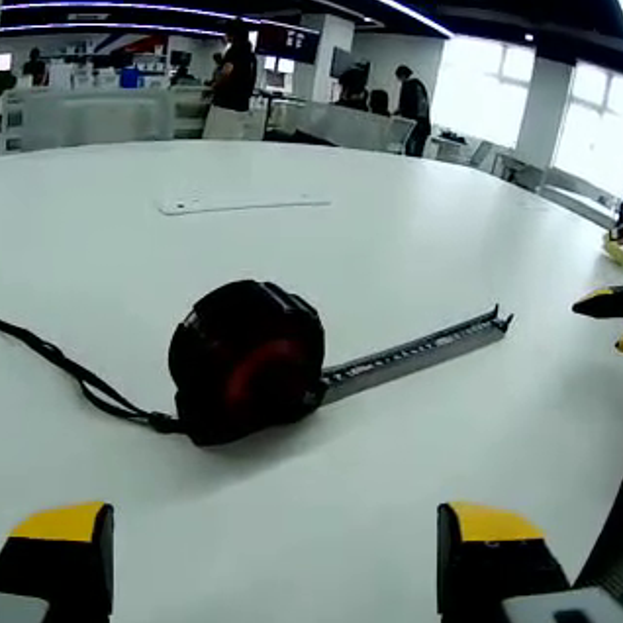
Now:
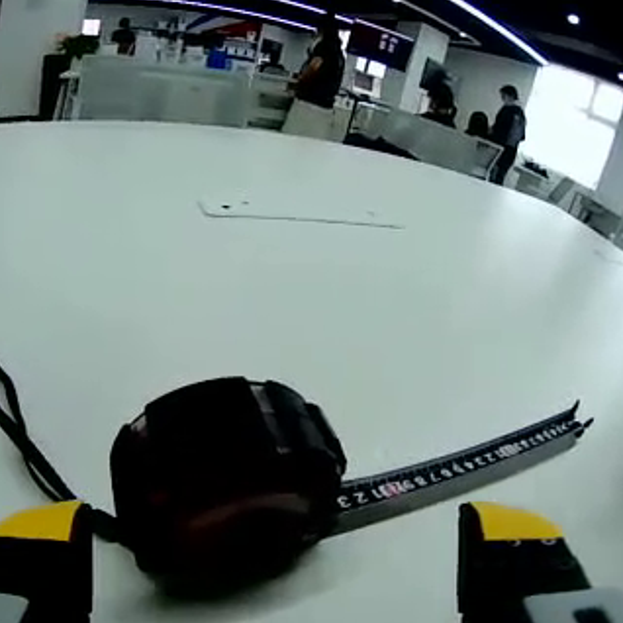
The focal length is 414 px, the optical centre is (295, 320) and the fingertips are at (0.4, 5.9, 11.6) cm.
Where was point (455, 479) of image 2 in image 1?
[404, 361]
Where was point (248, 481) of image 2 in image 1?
[267, 338]
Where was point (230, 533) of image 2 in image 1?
[257, 384]
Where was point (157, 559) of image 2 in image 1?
[207, 423]
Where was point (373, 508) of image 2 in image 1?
[349, 384]
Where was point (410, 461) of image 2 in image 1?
[369, 353]
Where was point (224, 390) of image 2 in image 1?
[243, 288]
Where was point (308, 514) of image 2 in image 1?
[307, 369]
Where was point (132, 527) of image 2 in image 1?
[188, 406]
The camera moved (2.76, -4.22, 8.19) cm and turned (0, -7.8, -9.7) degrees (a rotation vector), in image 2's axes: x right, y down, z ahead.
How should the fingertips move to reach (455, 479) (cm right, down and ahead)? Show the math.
Match in image 1: (404, 361)
Lens distortion: too large to triangulate
Depth: about 21.3 cm
Right of the camera: about 9.2 cm
Down from the camera: about 9.1 cm
Offset = (right, down, depth) - fingertips = (9.2, 9.1, 21.3) - (0.4, 5.9, 11.6) = (8.8, 3.2, 9.7) cm
Would closing now pinch that exact spot? no
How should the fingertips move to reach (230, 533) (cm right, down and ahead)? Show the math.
Match in image 1: (257, 384)
Lens distortion: too large to triangulate
Depth: about 12.7 cm
Right of the camera: about -2.2 cm
Down from the camera: about 7.3 cm
Offset = (right, down, depth) - fingertips = (-2.2, 7.3, 12.7) - (0.4, 5.9, 11.6) = (-2.6, 1.4, 1.1) cm
Would closing now pinch that exact spot? maybe
